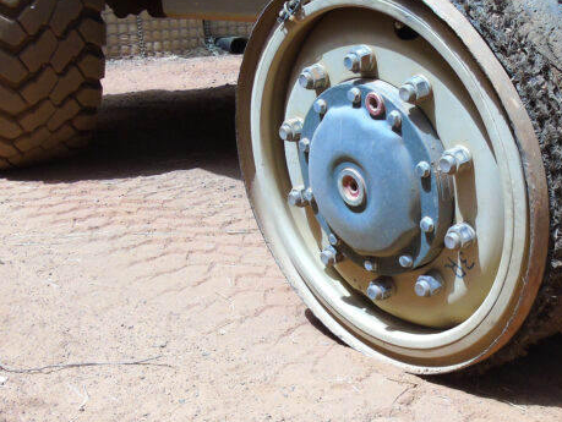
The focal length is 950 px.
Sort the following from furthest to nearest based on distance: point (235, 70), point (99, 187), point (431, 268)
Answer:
point (235, 70) → point (99, 187) → point (431, 268)

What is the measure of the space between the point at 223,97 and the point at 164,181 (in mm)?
2185

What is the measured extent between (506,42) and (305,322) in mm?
949

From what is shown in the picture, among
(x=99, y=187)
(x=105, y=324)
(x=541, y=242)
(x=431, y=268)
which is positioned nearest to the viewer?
(x=541, y=242)

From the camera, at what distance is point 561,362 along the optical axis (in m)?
2.12

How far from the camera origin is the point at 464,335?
6.16 feet

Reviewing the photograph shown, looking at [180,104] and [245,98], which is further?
[180,104]

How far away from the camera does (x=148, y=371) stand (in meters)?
2.14

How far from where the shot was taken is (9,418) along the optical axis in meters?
1.97

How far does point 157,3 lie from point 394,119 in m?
2.70

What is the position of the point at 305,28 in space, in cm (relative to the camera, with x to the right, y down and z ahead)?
(6, -41, 218)

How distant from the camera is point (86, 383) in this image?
2102 mm

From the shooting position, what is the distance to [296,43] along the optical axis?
2.22 m

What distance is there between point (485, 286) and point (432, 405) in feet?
0.89

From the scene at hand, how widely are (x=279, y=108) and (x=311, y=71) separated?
8.7 inches

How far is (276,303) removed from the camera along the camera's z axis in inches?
98.6

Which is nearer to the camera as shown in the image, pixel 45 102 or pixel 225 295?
pixel 225 295

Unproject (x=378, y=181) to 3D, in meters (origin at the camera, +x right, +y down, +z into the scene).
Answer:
(0.20, -0.06, 1.95)

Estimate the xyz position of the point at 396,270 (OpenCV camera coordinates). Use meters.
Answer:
(0.25, 0.13, 2.06)

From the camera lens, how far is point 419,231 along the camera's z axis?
1.97 meters

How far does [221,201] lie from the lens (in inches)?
136

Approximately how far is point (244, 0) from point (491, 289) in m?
1.61

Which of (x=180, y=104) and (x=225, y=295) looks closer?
(x=225, y=295)
